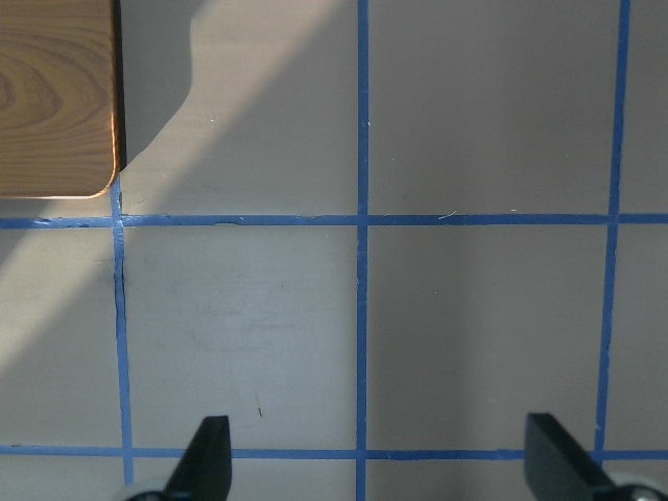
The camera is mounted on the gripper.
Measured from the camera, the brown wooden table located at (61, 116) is 46.0 cm away.
